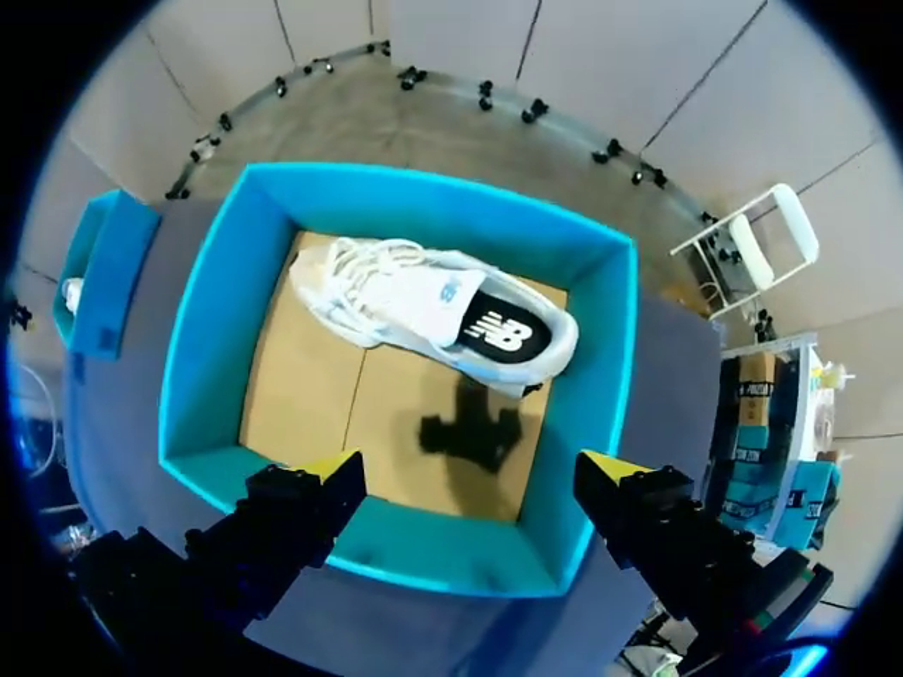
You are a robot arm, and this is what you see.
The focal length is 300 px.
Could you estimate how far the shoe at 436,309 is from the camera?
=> Around 20.9cm.
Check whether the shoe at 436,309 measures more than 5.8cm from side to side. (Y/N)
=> Y.
